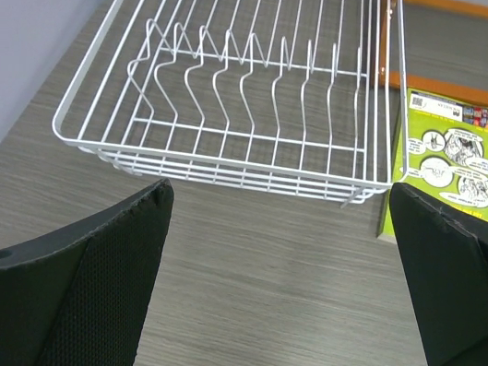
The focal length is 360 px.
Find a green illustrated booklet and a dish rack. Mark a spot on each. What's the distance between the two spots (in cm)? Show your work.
Green illustrated booklet: pixel (459, 140), depth ≈ 42.6 cm
Dish rack: pixel (223, 73), depth ≈ 47.7 cm
Gap in the image plane ≈ 30.2 cm
Depth gap = 47.7 - 42.6 = 5.1 cm
Distance = sqrt(gap in the image plane^2 + depth gap^2) = sqrt(30.2^2 + 5.1^2) = 30.6 cm
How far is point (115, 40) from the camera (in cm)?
49.2
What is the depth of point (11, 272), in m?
0.06
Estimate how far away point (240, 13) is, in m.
0.53
